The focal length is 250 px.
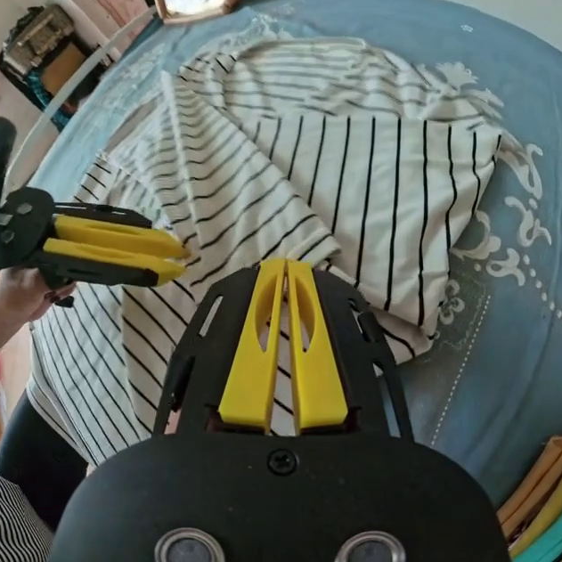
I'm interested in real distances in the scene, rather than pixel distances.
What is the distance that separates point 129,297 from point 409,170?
36.6 centimetres

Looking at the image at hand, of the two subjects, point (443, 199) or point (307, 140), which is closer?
point (443, 199)

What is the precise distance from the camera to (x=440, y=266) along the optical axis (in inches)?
7.21

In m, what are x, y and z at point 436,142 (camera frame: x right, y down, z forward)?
(0.171, -0.150, 0.215)

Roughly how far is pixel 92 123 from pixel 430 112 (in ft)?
2.916

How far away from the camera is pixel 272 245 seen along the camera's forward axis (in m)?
0.246

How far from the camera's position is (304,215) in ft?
0.789

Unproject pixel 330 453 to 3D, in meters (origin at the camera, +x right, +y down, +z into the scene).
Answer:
(0.011, 0.039, 0.048)

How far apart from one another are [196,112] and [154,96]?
0.186 m

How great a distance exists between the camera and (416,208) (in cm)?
20.7

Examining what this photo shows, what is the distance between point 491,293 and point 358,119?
0.235m

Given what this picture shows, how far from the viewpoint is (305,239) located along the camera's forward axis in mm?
234

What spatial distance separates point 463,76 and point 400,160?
0.716 ft

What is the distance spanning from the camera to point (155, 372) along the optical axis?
0.876 feet

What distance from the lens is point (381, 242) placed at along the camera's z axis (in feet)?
0.697

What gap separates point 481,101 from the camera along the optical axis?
21.1 cm

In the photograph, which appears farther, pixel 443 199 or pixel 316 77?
pixel 316 77

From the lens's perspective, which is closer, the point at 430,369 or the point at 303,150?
the point at 430,369

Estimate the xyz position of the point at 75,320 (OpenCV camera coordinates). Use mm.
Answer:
(-345, 69, 334)

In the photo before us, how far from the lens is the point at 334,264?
22.3 centimetres

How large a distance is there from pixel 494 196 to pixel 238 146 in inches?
12.30
